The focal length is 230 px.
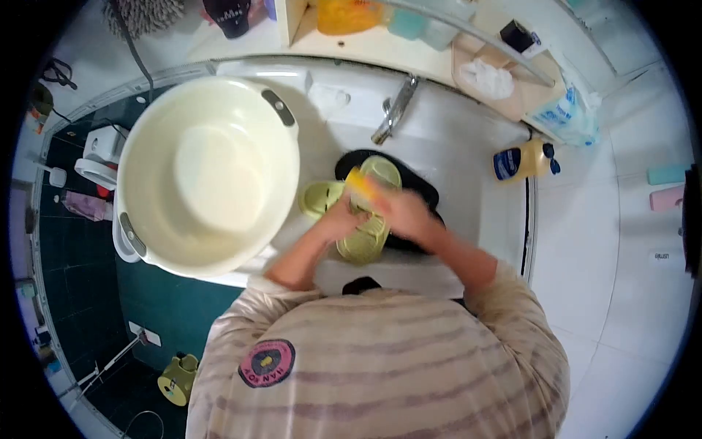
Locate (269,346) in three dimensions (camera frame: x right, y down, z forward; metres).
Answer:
(-0.094, 0.135, 0.203)

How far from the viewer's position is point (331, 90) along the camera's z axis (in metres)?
0.40

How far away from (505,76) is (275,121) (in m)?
0.37

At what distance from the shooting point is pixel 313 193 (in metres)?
0.50

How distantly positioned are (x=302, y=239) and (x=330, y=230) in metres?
0.05

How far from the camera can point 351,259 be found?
0.42 meters

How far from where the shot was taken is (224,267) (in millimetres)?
314

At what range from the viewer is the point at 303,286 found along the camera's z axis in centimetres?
34.3

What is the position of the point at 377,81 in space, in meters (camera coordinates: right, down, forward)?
(0.045, -0.287, 0.401)

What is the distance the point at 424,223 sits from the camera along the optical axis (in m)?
0.42

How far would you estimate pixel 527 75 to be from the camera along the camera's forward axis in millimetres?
213

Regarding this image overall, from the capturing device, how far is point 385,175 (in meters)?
0.48

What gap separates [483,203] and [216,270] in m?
0.60

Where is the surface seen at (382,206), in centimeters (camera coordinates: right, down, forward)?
(5.3, -2.9, 44.6)

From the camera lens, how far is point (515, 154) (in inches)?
15.62
